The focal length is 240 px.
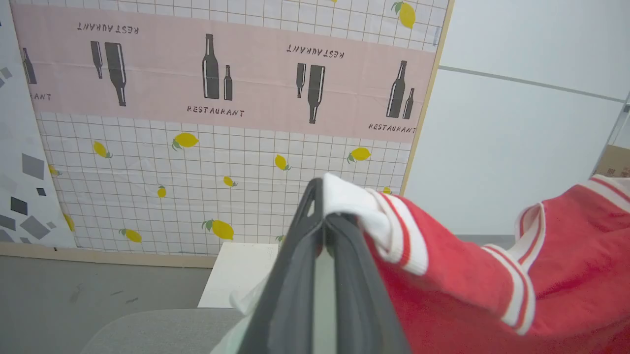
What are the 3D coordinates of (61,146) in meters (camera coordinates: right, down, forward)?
(-0.816, -0.067, 0.740)

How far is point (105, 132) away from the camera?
2.425ft

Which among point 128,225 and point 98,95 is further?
point 128,225

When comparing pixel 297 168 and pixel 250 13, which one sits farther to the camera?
pixel 297 168

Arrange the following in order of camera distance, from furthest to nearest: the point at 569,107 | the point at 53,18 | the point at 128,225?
1. the point at 569,107
2. the point at 128,225
3. the point at 53,18

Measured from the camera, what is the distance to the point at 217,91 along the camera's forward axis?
2.387 feet

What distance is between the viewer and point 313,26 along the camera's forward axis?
2.255 feet

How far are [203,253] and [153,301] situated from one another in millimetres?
221

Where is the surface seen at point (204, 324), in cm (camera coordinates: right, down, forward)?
(-20.0, 29.1, 43.1)

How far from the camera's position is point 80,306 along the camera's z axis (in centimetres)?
77.0

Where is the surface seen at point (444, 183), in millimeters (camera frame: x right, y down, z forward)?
(630, 77, 1141)

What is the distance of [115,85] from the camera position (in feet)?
2.261

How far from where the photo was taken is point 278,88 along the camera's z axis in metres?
0.742

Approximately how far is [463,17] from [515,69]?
0.332 metres

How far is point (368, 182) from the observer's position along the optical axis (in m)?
0.901

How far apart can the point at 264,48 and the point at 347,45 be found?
247 mm

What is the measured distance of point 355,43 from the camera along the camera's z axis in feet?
2.345

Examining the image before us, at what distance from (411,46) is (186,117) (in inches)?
28.99

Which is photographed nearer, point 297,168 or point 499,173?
point 297,168

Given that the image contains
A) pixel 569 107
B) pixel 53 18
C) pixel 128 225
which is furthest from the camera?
pixel 569 107

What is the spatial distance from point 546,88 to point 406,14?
0.822 metres

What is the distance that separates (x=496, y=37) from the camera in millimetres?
912

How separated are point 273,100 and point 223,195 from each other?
390mm
